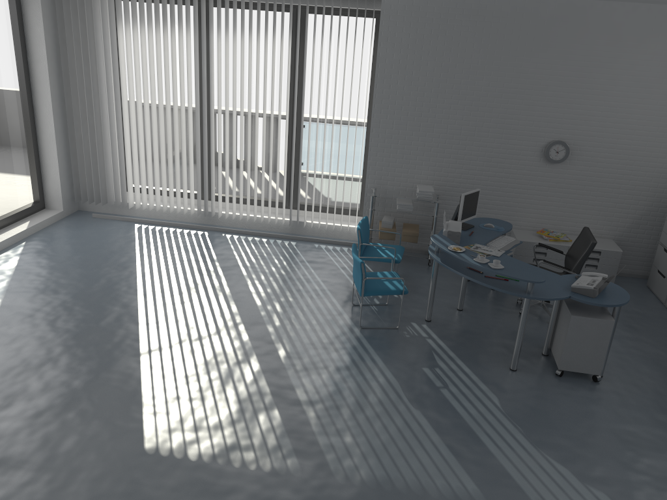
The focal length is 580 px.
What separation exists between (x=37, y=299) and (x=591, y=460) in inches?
204

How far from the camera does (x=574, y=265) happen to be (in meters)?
5.81

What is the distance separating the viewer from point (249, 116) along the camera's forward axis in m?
7.51

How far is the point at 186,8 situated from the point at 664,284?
6587 millimetres

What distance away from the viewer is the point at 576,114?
6.84 m

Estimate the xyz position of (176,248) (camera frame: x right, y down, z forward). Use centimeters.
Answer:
(-198, -2, 730)

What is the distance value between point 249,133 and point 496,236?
3446 millimetres

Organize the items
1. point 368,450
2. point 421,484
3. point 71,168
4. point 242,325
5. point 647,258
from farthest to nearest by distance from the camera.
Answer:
point 71,168, point 647,258, point 242,325, point 368,450, point 421,484

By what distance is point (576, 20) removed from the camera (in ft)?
21.3

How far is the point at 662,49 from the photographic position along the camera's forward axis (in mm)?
6473

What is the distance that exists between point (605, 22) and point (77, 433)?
21.7 ft

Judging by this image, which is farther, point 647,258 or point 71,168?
point 71,168

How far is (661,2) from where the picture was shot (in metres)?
6.12

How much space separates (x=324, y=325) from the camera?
5.67 metres

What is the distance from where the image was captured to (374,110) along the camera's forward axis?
7.15 metres

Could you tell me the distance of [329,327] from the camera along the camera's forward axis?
5.64 m

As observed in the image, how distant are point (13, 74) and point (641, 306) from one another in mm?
8065

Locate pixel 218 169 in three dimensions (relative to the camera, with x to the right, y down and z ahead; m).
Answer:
(-1.54, -1.08, 7.74)

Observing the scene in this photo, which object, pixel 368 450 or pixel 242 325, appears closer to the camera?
pixel 368 450

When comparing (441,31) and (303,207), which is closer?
(441,31)

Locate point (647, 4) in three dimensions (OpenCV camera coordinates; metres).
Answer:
(3.44, -2.70, 6.34)

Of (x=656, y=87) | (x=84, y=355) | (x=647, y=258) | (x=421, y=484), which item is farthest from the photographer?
(x=647, y=258)

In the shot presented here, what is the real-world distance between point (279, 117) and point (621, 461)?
17.7 ft
